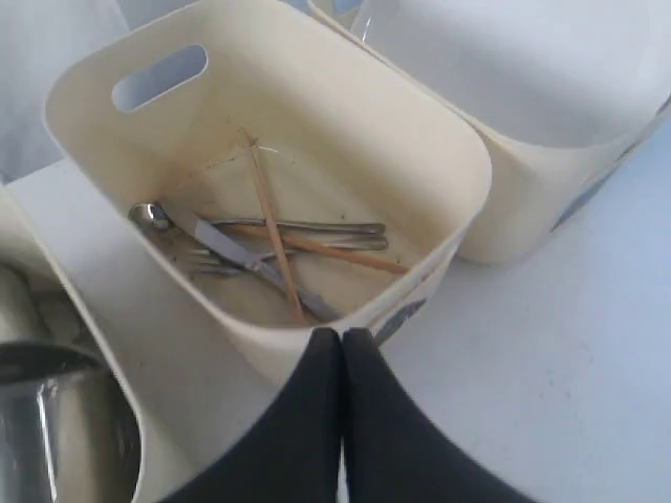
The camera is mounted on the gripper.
lens-to-knife distance (centimetres): 43
the chopsticks located at <271, 220> observed depth (centimetres): 45
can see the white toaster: No
